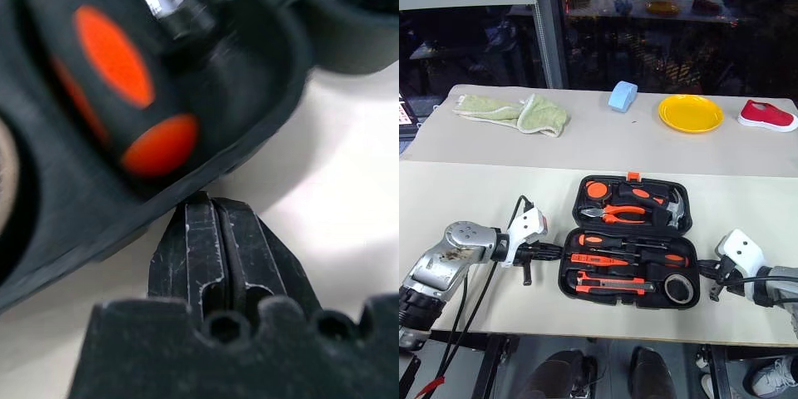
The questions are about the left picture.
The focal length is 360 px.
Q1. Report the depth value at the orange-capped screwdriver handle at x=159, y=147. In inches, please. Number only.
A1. 3.8

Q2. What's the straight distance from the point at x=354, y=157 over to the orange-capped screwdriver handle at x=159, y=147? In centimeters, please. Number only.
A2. 6.4

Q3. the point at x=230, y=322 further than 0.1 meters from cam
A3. No.

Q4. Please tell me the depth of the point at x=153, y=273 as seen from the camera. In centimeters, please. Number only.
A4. 7.6

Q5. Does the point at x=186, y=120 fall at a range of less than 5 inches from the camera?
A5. Yes.

